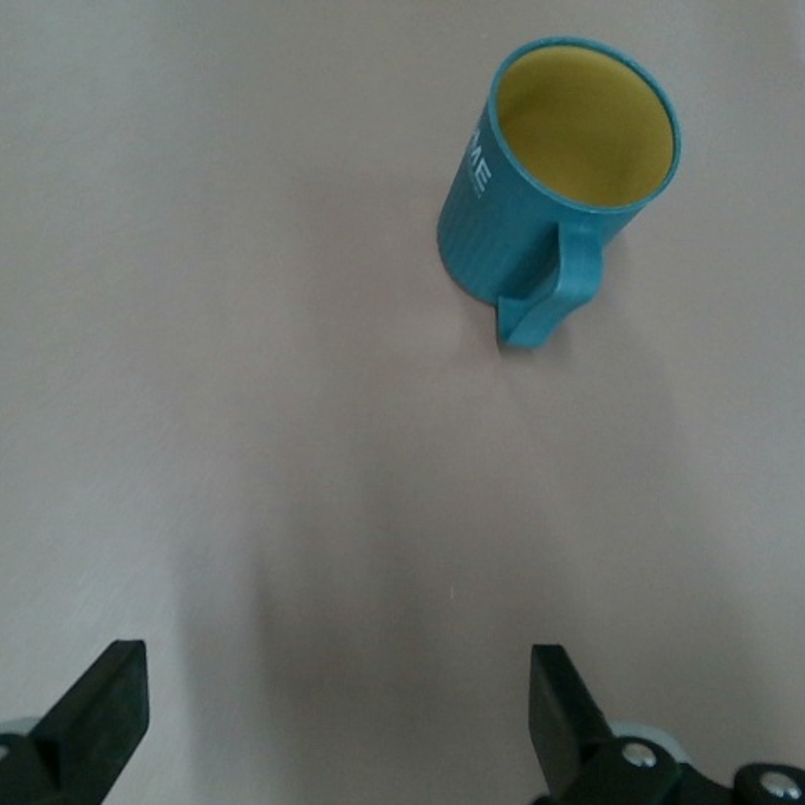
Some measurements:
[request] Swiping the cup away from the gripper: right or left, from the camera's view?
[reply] right
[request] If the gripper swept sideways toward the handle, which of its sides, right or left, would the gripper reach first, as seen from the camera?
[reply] left
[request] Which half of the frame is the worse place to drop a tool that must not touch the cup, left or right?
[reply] right
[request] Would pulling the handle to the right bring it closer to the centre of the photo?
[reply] no
